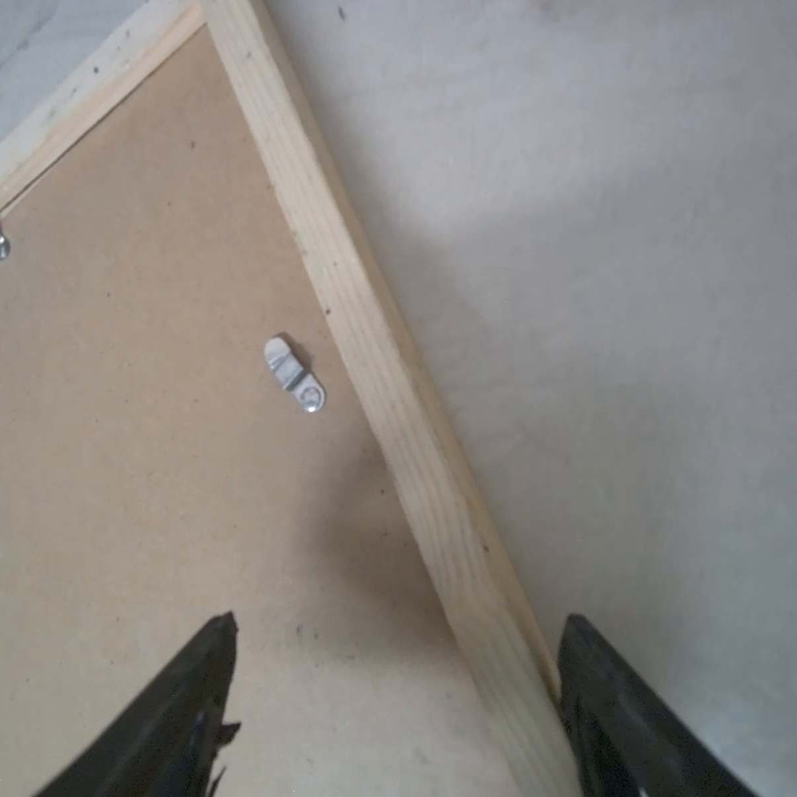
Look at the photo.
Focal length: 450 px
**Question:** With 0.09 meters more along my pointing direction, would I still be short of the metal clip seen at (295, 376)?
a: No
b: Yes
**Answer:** a: No

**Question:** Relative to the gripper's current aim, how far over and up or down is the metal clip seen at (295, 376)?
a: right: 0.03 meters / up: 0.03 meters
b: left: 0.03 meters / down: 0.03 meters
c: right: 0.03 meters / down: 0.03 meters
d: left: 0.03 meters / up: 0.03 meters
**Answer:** d: left: 0.03 meters / up: 0.03 meters

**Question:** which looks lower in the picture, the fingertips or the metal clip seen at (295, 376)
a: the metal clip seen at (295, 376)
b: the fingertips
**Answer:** b: the fingertips

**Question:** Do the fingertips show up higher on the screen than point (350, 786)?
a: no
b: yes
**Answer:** b: yes

